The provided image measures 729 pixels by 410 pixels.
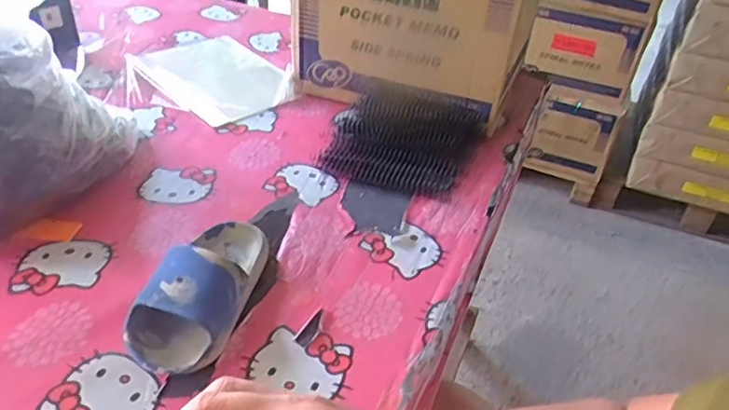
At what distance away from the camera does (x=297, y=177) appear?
69.1 cm

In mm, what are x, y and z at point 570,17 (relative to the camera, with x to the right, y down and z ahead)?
(642, -587, 1802)

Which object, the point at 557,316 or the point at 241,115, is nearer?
the point at 241,115

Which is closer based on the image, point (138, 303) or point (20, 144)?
point (138, 303)

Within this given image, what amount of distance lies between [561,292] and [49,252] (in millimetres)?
1533

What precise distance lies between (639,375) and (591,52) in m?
0.979

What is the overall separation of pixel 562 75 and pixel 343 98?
1.346m

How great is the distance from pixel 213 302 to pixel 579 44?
5.511 ft

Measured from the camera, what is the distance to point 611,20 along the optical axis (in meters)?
1.734

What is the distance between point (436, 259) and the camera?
0.593m

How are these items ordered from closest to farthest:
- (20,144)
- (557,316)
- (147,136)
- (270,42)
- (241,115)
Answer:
1. (20,144)
2. (147,136)
3. (241,115)
4. (270,42)
5. (557,316)

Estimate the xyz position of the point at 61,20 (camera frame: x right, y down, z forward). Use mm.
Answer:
(-460, -281, 877)

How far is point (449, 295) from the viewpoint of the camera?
1.830 feet

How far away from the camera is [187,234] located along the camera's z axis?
59.5 centimetres

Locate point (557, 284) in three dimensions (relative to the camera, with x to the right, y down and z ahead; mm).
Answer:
(596, 247, 1786)

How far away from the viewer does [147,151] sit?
27.88 inches

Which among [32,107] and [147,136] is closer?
[32,107]

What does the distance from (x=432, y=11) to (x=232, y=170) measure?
1.060 ft

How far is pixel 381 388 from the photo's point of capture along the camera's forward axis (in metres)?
0.466

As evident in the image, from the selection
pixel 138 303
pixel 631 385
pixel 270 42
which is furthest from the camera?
pixel 631 385

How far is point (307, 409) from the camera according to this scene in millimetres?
243

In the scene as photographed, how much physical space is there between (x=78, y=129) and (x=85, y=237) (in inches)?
4.48

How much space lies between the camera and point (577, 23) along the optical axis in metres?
1.809
